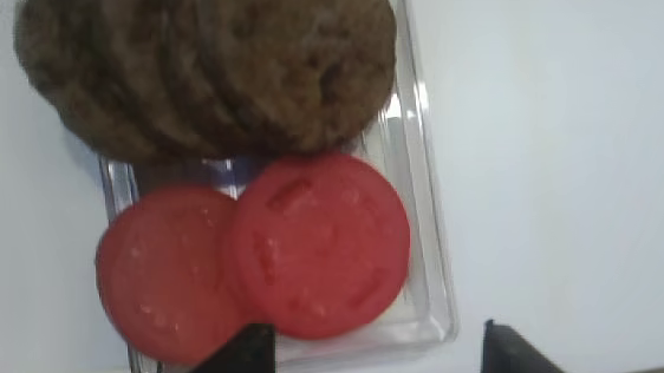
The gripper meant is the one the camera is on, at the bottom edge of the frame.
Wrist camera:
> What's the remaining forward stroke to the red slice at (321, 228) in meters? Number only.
0.135
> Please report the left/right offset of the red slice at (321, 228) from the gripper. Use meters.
left: 0.025
